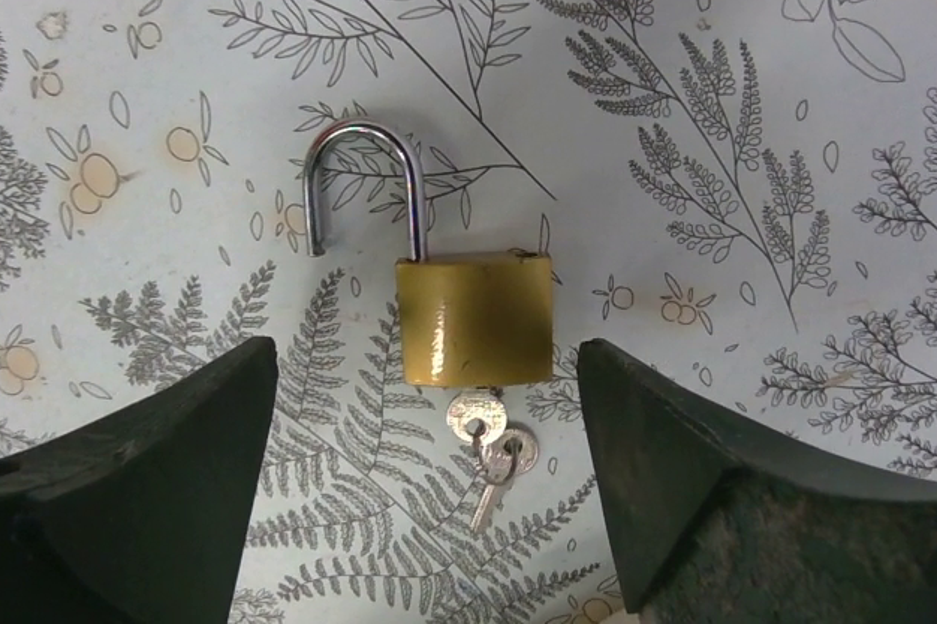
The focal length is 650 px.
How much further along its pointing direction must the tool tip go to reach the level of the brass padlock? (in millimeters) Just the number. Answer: 8
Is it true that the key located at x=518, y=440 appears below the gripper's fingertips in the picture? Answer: yes
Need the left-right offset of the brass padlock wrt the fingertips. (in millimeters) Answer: right 11
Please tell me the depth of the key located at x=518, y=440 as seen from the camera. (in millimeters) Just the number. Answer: 174
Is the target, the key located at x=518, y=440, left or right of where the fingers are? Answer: right
